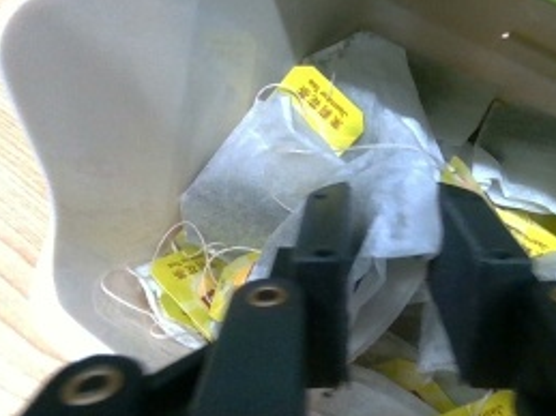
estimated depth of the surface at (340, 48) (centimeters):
14.7
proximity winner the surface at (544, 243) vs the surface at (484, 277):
surface at (484, 277)
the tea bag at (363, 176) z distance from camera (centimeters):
10.2
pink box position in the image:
No pink box visible.
